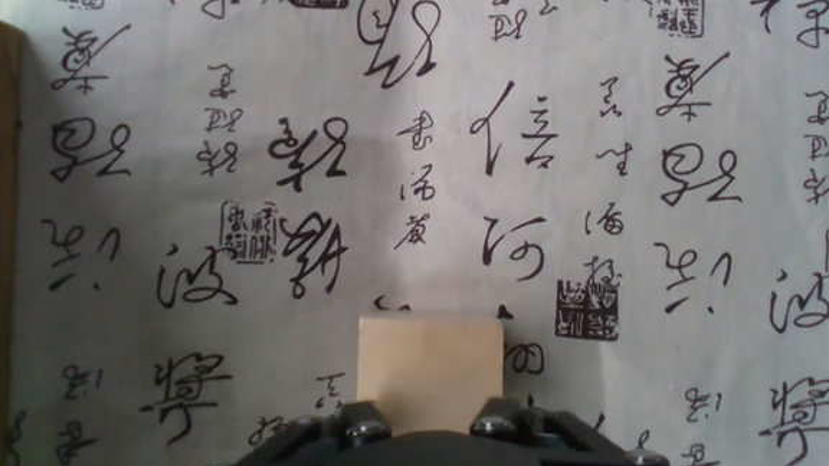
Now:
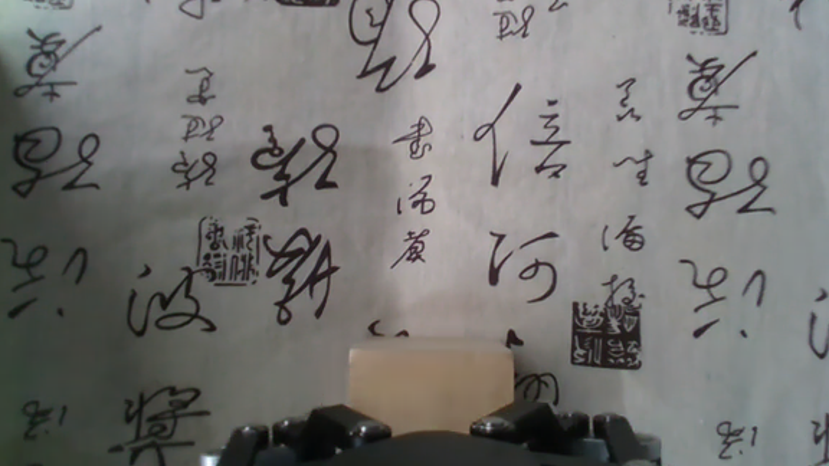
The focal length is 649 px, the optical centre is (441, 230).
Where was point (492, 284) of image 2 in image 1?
[486, 263]
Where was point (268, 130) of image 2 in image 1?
[283, 122]
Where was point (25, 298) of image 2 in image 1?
[64, 273]
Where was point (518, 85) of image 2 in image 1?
[511, 83]
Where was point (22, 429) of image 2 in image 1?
[63, 390]
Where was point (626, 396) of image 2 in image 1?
[604, 364]
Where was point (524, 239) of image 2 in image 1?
[515, 223]
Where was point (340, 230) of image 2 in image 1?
[348, 214]
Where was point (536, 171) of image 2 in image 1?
[526, 162]
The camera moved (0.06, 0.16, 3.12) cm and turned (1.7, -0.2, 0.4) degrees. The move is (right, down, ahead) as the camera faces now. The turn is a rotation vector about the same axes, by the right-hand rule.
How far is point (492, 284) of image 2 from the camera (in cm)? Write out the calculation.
Same point in image 1: (486, 263)
Lens distortion: small
Corrected for the turn = (486, 263) rotated by (-1.7, 0.2, -0.4) degrees = (489, 282)
Disparity in x = 489 - 492 = -3 px, too small to triangulate
Depth: about 29.1 cm
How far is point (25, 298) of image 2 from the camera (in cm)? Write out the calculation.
Same point in image 1: (64, 273)
Lens distortion: small
Corrected for the turn = (64, 273) rotated by (-1.7, 0.2, -0.4) degrees = (66, 295)
Disparity in x = 66 - 25 = 41 px
Pixels from centre = 66 - 441 = -375 px
Depth = (focal length * move right - pixels from centre * move ahead) / disparity = (649 * 0.06 - (-375) * 3.12) / 41 = (38.94 - (-1170)) / 41 = 1208.94 / 41 = 29.5 cm
